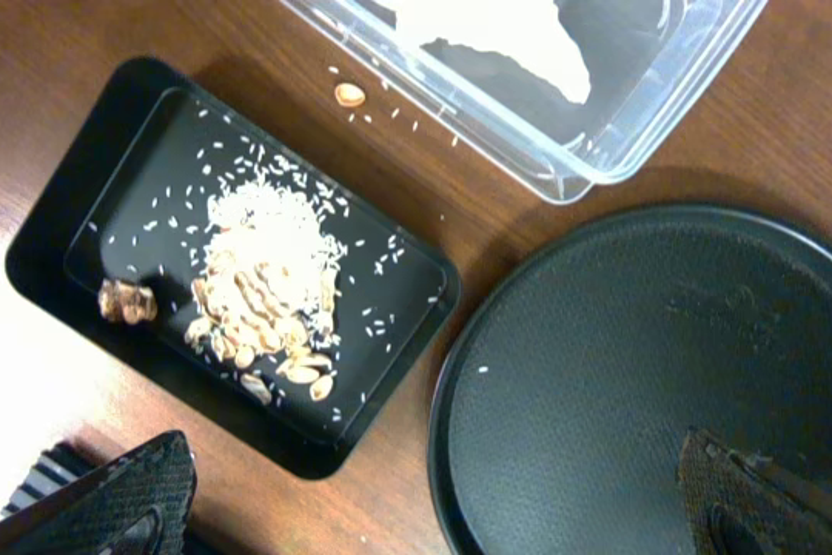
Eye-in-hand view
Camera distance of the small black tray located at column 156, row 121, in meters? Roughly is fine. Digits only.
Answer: 0.36
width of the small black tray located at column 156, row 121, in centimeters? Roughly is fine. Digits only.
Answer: 19
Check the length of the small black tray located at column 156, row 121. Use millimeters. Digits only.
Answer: 273
